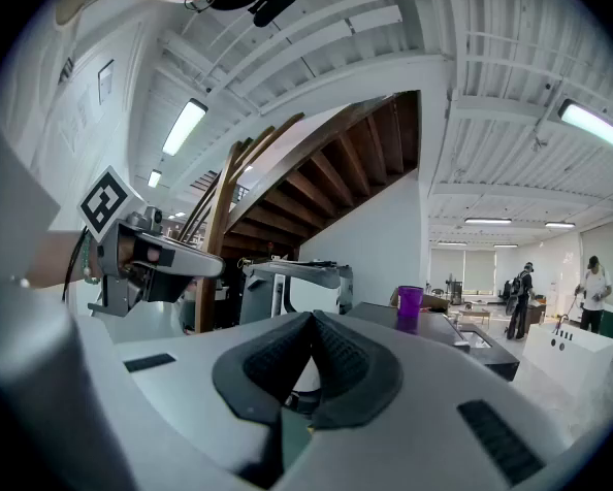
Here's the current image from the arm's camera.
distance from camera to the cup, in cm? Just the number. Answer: 82
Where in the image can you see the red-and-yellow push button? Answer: No red-and-yellow push button in view.
